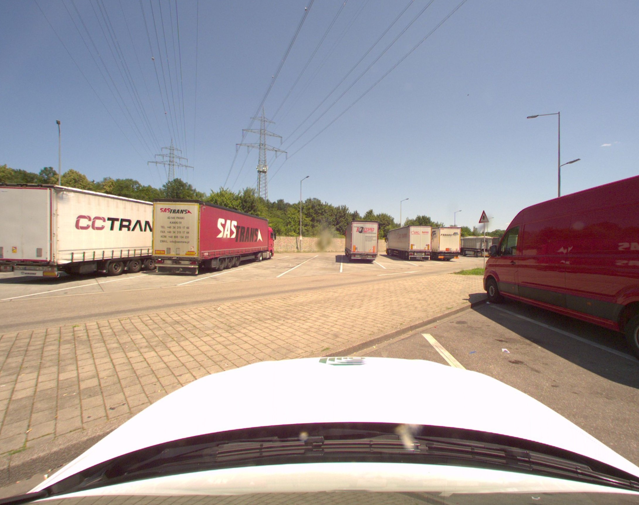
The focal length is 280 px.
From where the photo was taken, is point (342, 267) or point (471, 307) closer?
point (471, 307)

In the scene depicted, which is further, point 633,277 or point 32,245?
point 32,245

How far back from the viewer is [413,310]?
21.4ft

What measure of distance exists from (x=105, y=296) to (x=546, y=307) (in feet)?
40.6

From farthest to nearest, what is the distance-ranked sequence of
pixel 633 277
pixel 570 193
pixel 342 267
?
pixel 342 267 → pixel 570 193 → pixel 633 277

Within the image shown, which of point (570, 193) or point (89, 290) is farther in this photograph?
point (89, 290)

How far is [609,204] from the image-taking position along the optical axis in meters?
4.01

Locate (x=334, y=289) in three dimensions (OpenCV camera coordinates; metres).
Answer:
(0.52, 1.22, 9.45)

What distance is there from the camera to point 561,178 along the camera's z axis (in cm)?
2132

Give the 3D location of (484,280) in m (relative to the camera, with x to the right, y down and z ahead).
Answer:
(4.99, 0.82, 8.24)

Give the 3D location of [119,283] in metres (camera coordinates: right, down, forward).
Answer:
(-8.82, 1.33, 13.33)

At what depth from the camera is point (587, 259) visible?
4.34 metres

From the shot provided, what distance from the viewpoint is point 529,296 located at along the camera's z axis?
235 inches

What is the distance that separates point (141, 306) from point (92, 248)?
858cm

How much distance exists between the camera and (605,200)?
409 cm

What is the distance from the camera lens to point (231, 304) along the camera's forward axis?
7225mm

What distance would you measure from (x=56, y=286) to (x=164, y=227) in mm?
4932

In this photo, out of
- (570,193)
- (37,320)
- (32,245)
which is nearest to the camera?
(570,193)

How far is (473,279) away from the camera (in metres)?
12.3

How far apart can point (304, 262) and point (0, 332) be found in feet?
70.9

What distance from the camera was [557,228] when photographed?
16.9 ft

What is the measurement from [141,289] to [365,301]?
933 centimetres

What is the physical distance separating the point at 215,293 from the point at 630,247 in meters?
10.3
